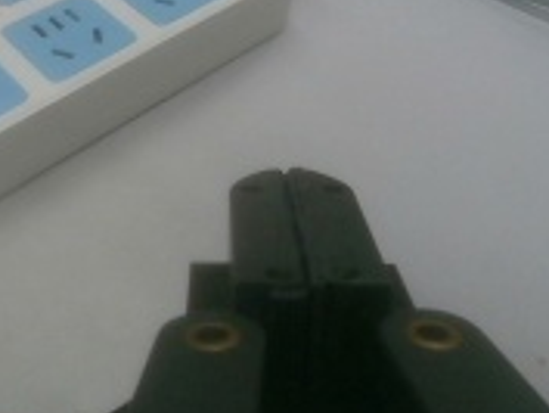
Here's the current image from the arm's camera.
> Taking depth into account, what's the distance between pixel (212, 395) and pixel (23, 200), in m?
about 0.170 m
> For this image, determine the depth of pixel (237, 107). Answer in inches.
about 9.8 in
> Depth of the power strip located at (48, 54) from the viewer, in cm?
about 21.3 cm
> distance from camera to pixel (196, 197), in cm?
about 22.3 cm
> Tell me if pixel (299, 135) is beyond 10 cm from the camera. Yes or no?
yes
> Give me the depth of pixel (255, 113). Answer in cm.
about 24.7 cm
